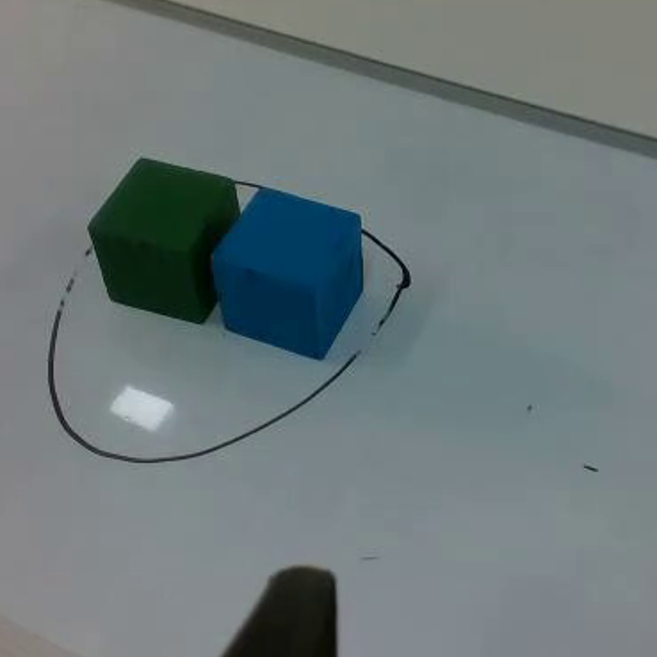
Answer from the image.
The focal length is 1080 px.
width of the green cube at 157,230?
I'd estimate 0.052 m.
Range to the blue cube at 287,269?
0.454 m or so.
How far does the green cube at 157,230 lie from the point of view of this shot?
It's 0.470 m away.
